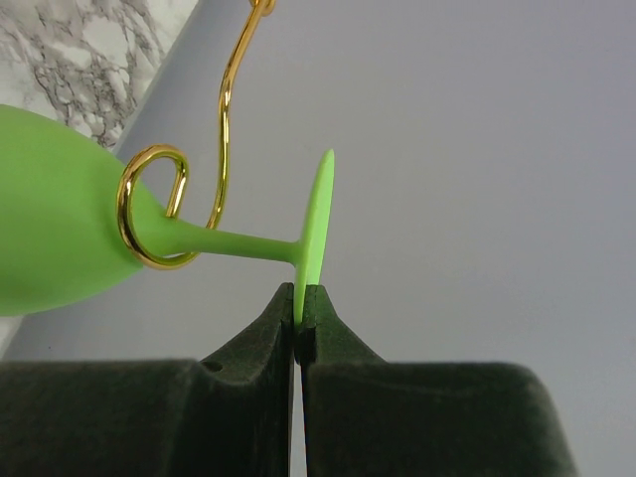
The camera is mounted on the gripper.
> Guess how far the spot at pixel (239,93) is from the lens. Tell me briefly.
It's roughly 49.3 centimetres from the lens.
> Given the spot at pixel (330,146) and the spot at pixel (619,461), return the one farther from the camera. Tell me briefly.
That's the spot at pixel (330,146).
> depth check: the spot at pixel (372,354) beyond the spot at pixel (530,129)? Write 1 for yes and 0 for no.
0
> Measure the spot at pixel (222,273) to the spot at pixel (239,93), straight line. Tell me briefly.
Just about 23.3 centimetres.
